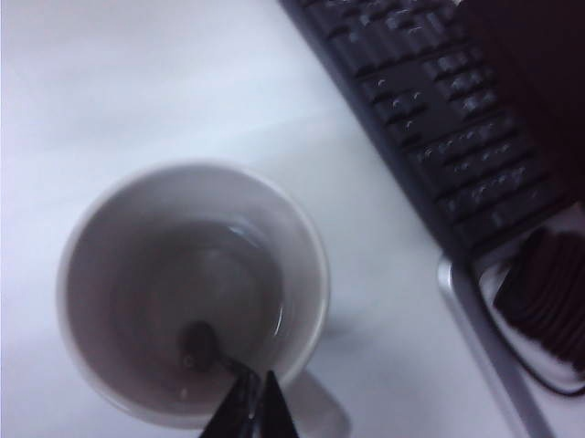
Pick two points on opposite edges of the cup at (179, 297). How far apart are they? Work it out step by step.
Physical size ≈ 8.1 cm
Opposite edges: (75, 352), (308, 230)
Size in pixels = √((308 − 75)² + (352 − 230)²) = 263 px
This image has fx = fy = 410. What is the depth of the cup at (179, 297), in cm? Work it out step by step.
Depth = focal length × physical size / size in pixels = 410 × 8.1 / 263 = 12.6 cm
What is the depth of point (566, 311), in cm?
25.6
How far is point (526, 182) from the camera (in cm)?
29.1
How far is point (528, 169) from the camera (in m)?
0.296
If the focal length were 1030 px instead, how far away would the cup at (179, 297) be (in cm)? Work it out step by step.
Depth = focal length × physical size / size in pixels = 1030 × 8.1 / 263 = 31.7 cm
